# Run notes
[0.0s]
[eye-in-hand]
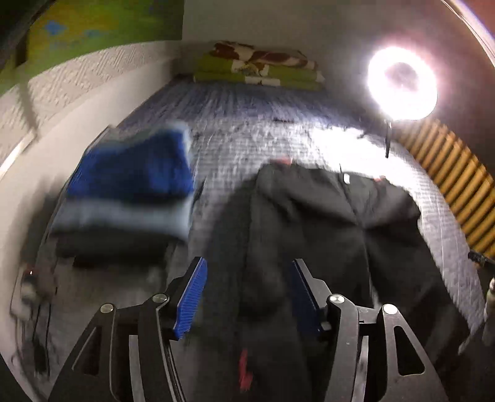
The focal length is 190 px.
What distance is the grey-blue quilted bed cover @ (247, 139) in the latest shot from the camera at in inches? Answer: 20.7
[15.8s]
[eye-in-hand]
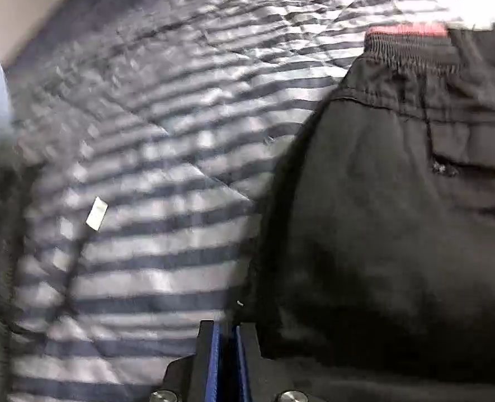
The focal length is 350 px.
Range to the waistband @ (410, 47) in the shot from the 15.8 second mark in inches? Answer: 5.8
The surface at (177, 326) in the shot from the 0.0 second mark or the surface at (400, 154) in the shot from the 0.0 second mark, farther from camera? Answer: surface at (400, 154) in the shot from the 0.0 second mark
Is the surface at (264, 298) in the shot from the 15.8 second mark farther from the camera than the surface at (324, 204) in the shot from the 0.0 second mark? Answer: No.
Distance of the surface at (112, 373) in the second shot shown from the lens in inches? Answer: 5.4
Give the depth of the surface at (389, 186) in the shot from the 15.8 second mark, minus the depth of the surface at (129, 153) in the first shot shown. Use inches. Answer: -5.3
